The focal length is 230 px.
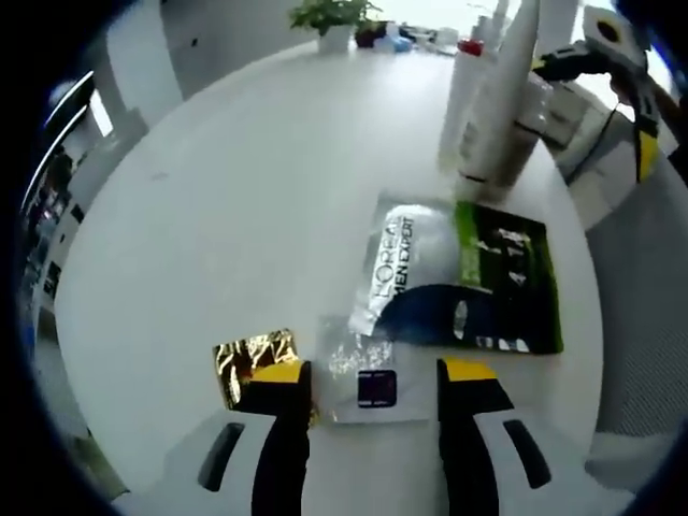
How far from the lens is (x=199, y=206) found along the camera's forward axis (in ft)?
0.62

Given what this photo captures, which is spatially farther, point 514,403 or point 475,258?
point 475,258

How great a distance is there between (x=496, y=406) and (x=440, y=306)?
7.7 centimetres

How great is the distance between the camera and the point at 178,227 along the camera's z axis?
17.8cm

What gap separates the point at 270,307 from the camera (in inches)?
5.48

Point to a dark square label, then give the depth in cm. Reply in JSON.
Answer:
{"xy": [363, 380], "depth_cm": 11.8}

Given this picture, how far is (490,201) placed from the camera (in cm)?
17.6

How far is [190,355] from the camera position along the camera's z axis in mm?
121

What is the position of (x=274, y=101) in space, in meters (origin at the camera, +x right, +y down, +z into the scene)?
(-0.166, -0.297, 0.313)

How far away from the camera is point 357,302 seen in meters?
0.14

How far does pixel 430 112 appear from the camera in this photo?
26.4 centimetres

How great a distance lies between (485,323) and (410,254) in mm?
69

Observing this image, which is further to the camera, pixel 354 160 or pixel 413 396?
pixel 354 160

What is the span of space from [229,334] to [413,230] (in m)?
0.15

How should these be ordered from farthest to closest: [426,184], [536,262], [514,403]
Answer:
[426,184]
[536,262]
[514,403]

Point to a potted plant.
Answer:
(329, 19)

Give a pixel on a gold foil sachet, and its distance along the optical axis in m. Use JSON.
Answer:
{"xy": [253, 358], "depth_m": 0.123}

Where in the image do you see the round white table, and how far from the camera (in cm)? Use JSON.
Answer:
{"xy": [214, 173], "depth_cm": 21.5}

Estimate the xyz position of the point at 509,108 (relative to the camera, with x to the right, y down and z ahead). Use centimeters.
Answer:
(8.7, -9.4, 9.2)

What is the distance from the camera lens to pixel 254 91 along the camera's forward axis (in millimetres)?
371

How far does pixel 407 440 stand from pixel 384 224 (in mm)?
147
